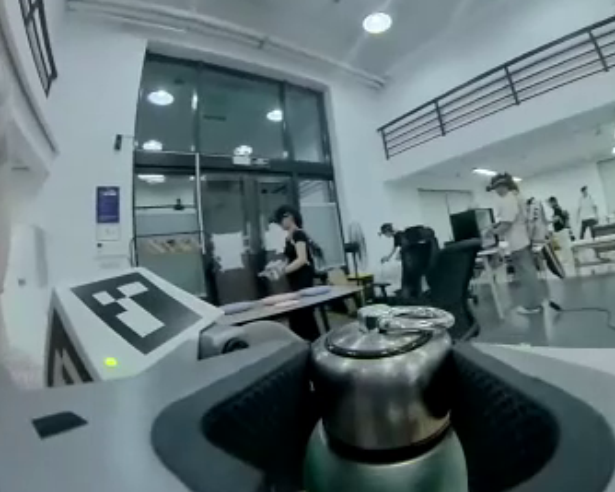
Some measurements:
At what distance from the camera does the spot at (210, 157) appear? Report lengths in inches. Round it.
Estimated at 170 in.
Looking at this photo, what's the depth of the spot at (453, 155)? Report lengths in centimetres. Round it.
Around 430 cm.
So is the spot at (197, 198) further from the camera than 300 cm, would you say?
yes
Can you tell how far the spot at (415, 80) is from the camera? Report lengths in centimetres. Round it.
492 cm or so.
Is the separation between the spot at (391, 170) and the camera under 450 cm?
no
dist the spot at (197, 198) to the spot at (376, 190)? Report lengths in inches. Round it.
~138 in
